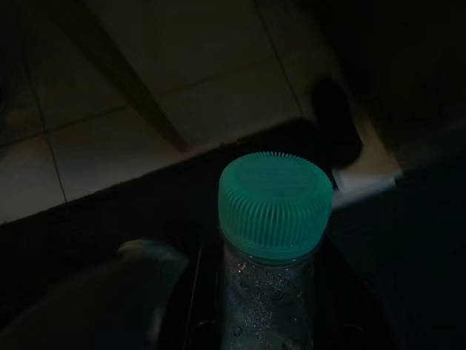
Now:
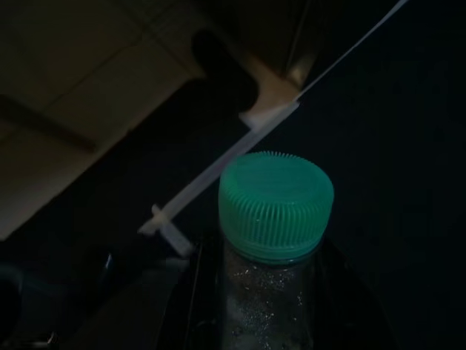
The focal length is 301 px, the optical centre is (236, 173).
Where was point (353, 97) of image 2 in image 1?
[448, 196]
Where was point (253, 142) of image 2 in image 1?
[338, 203]
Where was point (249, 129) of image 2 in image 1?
[337, 187]
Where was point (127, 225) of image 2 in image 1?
[190, 234]
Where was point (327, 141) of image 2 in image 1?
[408, 229]
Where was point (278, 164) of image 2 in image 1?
on the gripper
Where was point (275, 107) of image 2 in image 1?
[371, 176]
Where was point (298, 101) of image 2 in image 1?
[395, 181]
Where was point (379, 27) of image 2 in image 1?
out of view
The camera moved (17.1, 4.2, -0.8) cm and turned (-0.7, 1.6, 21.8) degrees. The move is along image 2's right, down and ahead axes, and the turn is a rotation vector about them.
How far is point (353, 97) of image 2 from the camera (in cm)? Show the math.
In image 1: (448, 196)
Lens distortion: small
Corrected for the turn = (448, 196) rotated by (0.7, -1.6, -21.8) degrees = (429, 115)
Parallax in x = 429 - 353 = 76 px
Pixels from centre = 429 - 236 = 193 px
Depth = (focal length * move right - pixels from centre * move ahead) / parallax = (301 * 17.1 - 193 * (-0.8)) / 76 = (5147.1 - (-154.4)) / 76 = 5301.5 / 76 = 69.8 cm
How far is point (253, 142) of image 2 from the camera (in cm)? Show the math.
In image 1: (338, 203)
Lens distortion: small
Corrected for the turn = (338, 203) rotated by (0.7, -1.6, -21.8) degrees = (332, 161)
Parallax in x = 332 - 253 = 79 px
Pixels from centre = 332 - 236 = 96 px
Depth = (focal length * move right - pixels from centre * move ahead) / parallax = (301 * 17.1 - 96 * (-0.8)) / 79 = (5147.1 - (-76.8)) / 79 = 5223.9 / 79 = 66.1 cm
